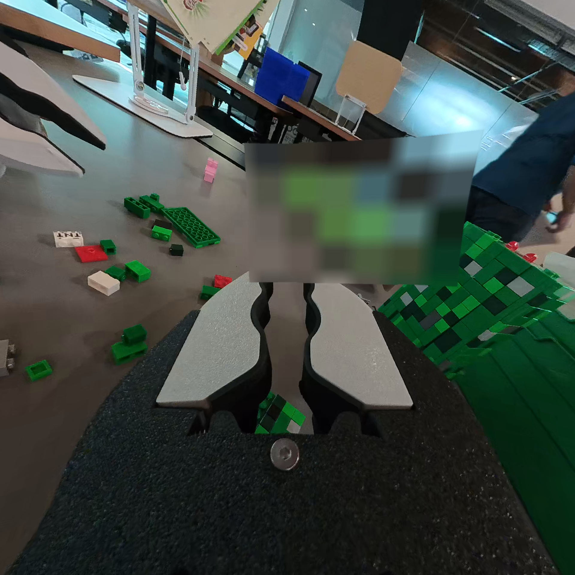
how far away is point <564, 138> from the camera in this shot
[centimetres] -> 78.5 cm from the camera.
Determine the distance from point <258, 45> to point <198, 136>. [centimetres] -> That's roughly 391.0 cm.
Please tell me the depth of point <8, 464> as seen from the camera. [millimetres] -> Maybe 99 mm.
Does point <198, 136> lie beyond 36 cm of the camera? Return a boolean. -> True
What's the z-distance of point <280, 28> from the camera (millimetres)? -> Looks like 3129 mm.
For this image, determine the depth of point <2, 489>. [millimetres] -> The depth is 94 mm.
